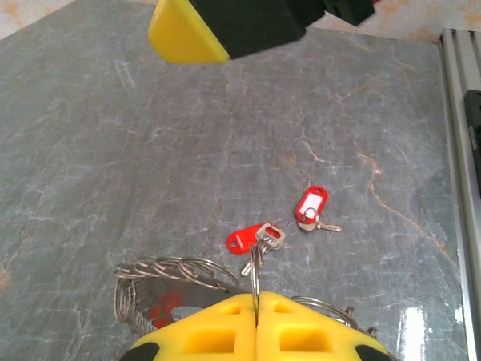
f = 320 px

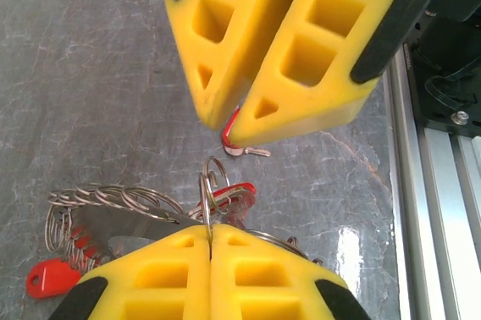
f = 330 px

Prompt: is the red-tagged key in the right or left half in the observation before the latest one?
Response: right

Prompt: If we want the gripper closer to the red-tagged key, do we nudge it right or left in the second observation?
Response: left

